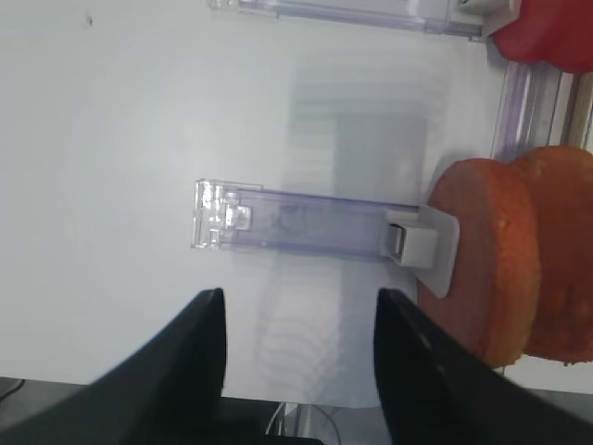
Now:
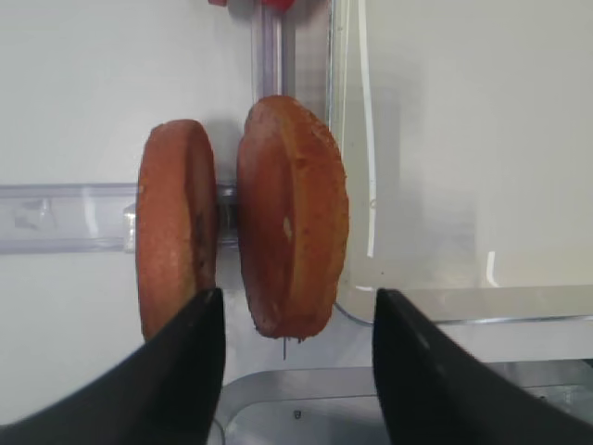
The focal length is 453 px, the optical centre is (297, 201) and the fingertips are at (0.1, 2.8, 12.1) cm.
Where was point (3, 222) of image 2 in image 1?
[262, 221]
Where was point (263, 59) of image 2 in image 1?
[511, 104]
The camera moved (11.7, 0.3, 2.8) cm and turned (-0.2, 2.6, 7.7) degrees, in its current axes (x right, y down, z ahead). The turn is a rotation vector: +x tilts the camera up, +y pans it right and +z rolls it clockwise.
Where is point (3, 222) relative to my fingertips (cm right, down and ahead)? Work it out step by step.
Match in image 1: (262, 221)
Lens distortion: small
Corrected for the turn = (262, 221) rotated by (0.2, -2.6, -7.7) degrees = (244, 225)
Disparity in x = 244 - 3 = 241 px
Pixels from centre = 244 - 297 = -53 px
Depth = (focal length * move right - pixels from centre * move ahead) / disparity = (453 * 11.7 - (-53) * 2.8) / 241 = (5300.1 - (-148.4)) / 241 = 5448.5 / 241 = 22.6 cm
Right of the camera ~ -14.5 cm
Down from the camera ~ 1.0 cm
From the fingertips = (right, down, depth) - fingertips = (-14.5, 1.0, 22.6) - (0.1, 2.8, 12.1) = (-14.6, -1.8, 10.5) cm
Would the fingertips close on that exact spot? no
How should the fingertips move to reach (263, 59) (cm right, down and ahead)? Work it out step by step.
Match in image 1: (511, 104)
Lens distortion: small
Corrected for the turn = (511, 104) rotated by (0.2, -2.6, -7.7) degrees = (472, 78)
Disparity in x = 472 - 263 = 209 px
Pixels from centre = 472 - 297 = 175 px
Depth = (focal length * move right - pixels from centre * move ahead) / disparity = (453 * 11.7 - 175 * 2.8) / 209 = (5300.1 - 490) / 209 = 4810.1 / 209 = 23.0 cm
Right of the camera = (x - centre x) * depth / focal length = (263 - 297) * 23.0 / 453 = -1.7 cm
Down from the camera = (y - centre y) * depth / focal length = (59 - 201) * 23.0 / 453 = -7.2 cm
From the fingertips = (right, down, depth) - fingertips = (-1.7, -7.2, 23.0) - (0.1, 2.8, 12.1) = (-1.8, -10.0, 10.9) cm
Would the fingertips close on that exact spot? no
